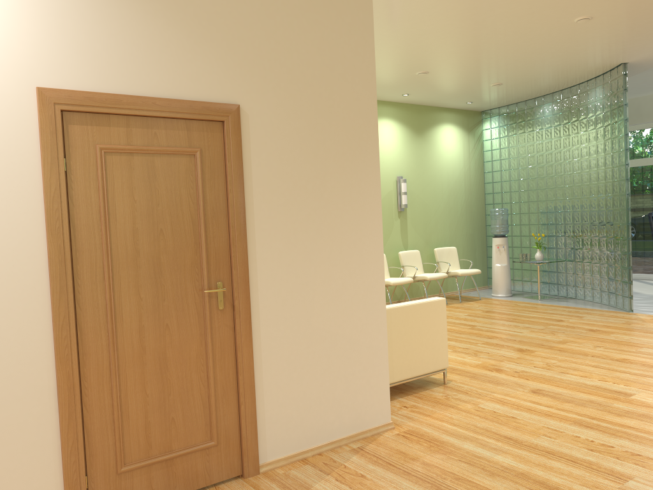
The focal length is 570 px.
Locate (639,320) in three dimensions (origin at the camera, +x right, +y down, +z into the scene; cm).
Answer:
(394, 95, 712)

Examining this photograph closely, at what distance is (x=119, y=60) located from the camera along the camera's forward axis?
9.23 ft

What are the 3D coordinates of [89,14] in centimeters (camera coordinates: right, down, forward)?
(-114, -111, 273)

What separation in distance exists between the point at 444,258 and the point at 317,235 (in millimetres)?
6590

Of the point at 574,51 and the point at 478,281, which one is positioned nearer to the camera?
the point at 574,51

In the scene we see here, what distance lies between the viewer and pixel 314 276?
138 inches

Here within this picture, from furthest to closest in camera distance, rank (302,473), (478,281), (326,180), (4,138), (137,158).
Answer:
(478,281) > (326,180) > (302,473) > (137,158) > (4,138)

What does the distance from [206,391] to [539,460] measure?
195 cm

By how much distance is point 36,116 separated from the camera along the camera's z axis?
8.52ft

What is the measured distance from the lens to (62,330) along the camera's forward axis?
2.65 meters

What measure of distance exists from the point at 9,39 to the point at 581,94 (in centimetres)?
822

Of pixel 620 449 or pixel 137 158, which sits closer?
pixel 137 158

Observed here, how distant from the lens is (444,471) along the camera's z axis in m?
3.20

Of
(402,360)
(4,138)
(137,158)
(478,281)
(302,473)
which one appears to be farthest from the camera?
(478,281)

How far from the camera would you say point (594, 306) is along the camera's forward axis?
828 centimetres

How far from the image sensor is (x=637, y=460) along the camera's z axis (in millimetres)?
3218

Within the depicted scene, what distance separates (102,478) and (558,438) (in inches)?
106

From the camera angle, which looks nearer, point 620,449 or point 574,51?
point 620,449

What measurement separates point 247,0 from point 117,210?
1415 millimetres

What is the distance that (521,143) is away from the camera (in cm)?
992

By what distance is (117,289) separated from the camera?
283cm

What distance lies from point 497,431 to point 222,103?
8.89ft

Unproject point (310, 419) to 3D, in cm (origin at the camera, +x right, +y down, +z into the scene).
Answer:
(-10, 108, 349)
